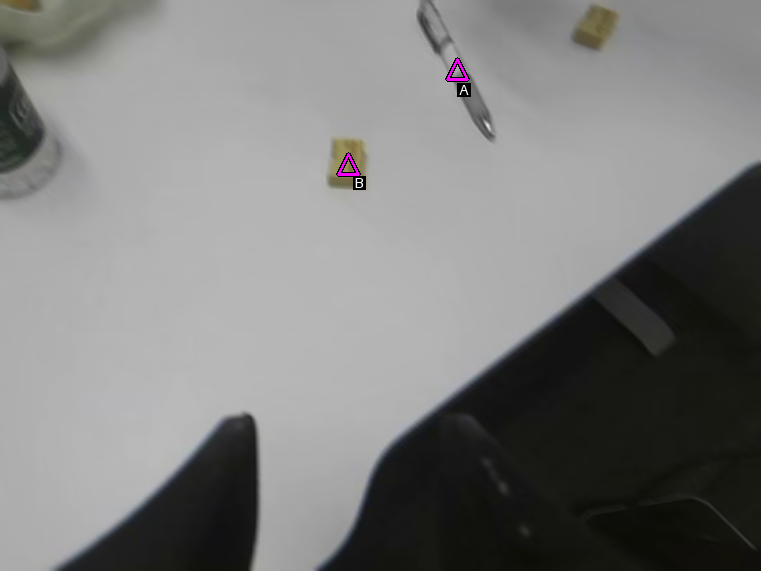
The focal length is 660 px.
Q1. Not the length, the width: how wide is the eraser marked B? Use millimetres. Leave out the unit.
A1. 22

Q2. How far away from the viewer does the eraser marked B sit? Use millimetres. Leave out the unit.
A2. 417

